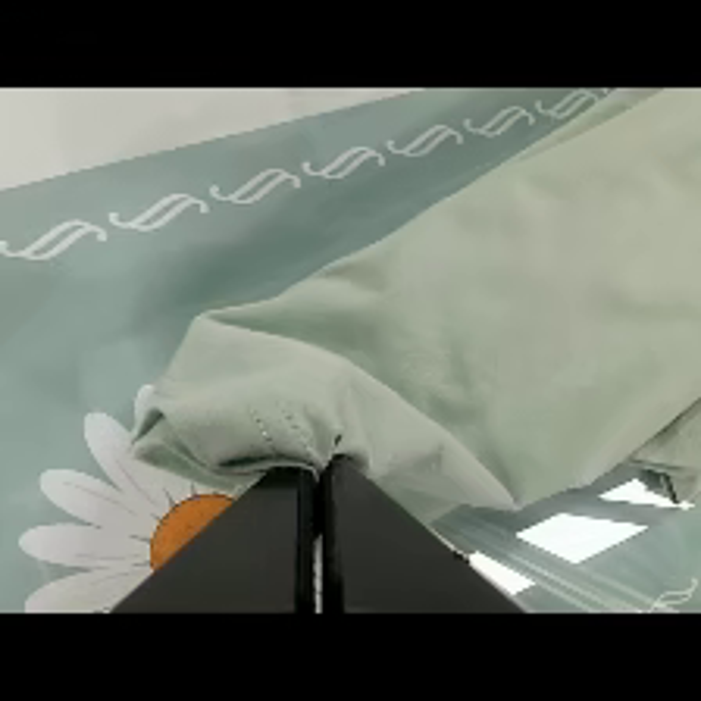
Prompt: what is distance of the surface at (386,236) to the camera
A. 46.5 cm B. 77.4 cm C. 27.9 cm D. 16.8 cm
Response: C

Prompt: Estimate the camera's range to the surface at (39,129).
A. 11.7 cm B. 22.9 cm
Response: B

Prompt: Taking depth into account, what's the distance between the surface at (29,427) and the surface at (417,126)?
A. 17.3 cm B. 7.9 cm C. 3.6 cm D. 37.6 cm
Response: A

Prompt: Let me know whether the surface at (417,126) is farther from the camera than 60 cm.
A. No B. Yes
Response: A

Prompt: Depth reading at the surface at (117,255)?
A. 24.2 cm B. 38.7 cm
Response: A

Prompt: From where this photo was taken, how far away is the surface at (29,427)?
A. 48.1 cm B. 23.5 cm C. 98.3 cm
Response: B

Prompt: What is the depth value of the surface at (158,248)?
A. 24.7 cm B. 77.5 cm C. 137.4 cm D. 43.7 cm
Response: A

